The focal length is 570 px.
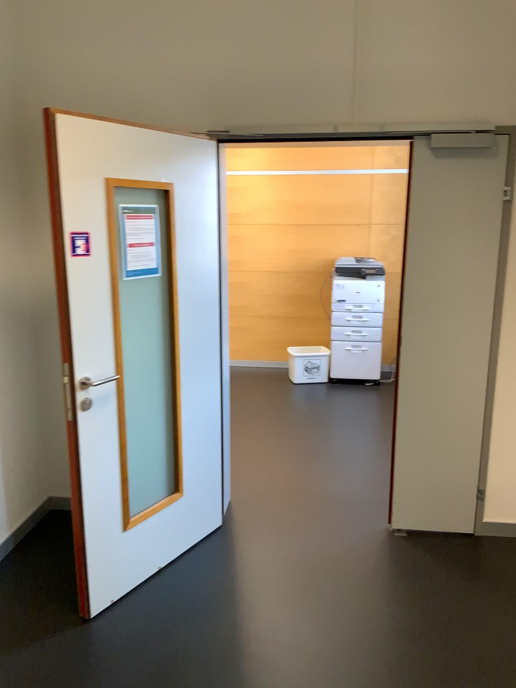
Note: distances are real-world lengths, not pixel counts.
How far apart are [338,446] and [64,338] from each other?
257 cm

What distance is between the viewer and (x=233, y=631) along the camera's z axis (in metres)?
2.31

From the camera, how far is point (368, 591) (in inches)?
100

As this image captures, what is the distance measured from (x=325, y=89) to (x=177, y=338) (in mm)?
1354

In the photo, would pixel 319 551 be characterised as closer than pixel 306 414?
Yes

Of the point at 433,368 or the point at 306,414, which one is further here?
the point at 306,414

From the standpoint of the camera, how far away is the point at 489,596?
8.23 feet

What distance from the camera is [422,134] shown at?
2656mm

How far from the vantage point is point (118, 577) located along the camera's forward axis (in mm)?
2506

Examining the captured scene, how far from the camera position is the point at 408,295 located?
283 cm

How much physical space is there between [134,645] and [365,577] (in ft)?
3.49

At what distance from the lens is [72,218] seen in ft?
6.75

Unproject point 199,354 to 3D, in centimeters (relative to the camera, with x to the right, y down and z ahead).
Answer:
(-28, 9, 281)

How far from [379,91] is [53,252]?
1.65 meters

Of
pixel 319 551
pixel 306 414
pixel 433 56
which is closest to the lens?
pixel 433 56

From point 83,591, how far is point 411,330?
1.90 m

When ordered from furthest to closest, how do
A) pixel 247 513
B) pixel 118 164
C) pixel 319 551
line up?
pixel 247 513 → pixel 319 551 → pixel 118 164

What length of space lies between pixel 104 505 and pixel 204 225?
1.33 meters

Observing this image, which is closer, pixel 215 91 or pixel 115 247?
pixel 115 247

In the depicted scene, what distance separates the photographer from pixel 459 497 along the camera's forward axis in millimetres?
2994

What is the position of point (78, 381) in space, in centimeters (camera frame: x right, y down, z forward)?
(-68, 17, 218)

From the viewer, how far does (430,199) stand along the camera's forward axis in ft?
8.90

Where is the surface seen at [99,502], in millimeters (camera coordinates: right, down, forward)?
(-645, 681, 2350)
